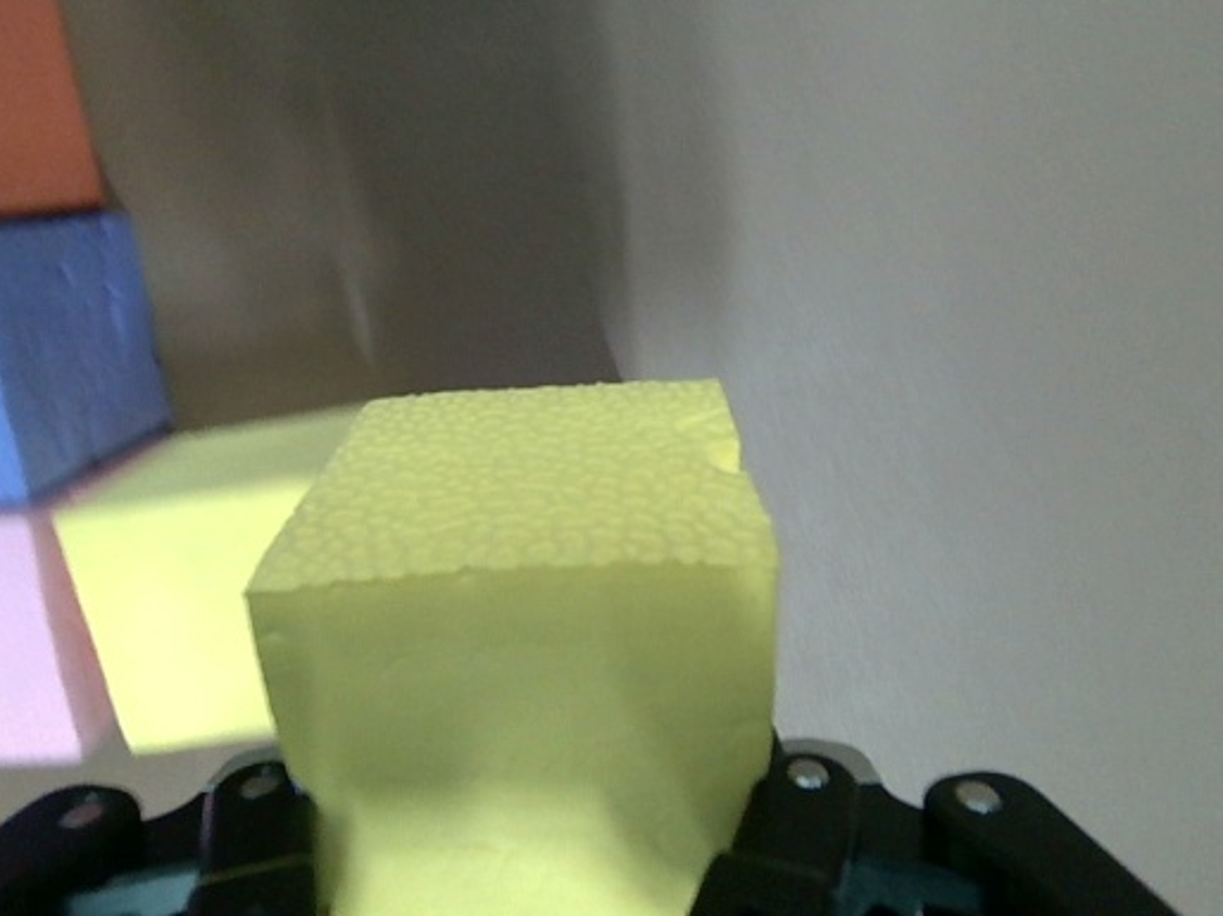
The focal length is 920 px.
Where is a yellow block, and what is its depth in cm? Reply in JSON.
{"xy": [515, 600], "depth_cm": 10.1}
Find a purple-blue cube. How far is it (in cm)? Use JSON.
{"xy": [3, 334], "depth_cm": 19.5}
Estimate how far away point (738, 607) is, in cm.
10.2
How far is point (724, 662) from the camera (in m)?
0.10
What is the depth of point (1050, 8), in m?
0.23
